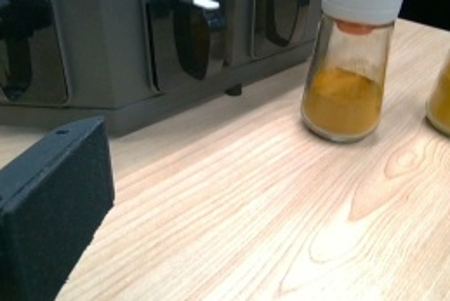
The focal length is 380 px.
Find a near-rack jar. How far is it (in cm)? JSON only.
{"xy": [351, 46], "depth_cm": 26.7}
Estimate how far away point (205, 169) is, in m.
0.27
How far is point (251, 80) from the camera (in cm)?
38.7
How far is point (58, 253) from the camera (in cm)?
7.3
